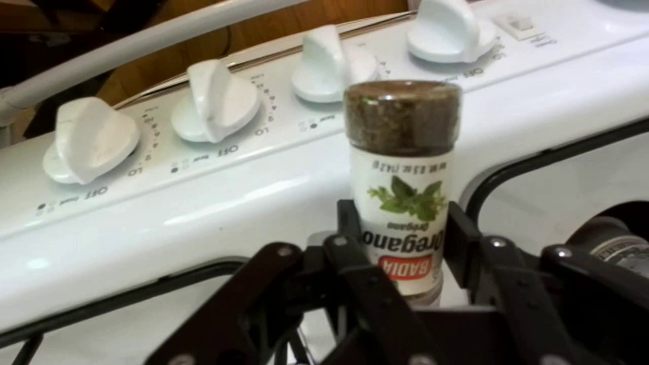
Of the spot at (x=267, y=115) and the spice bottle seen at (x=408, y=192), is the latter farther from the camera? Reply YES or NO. NO
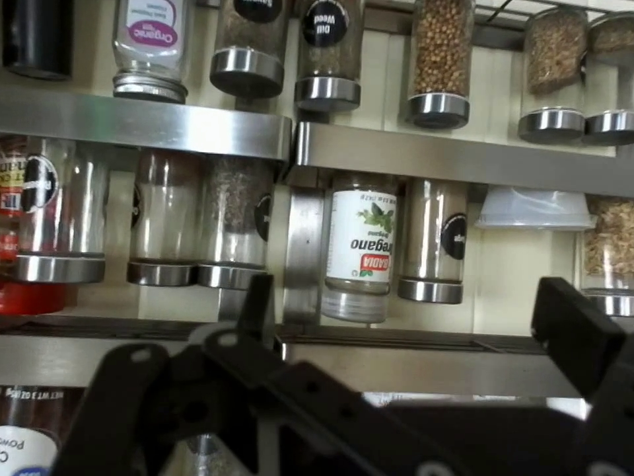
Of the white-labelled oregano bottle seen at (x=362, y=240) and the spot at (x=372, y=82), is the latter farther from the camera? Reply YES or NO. YES
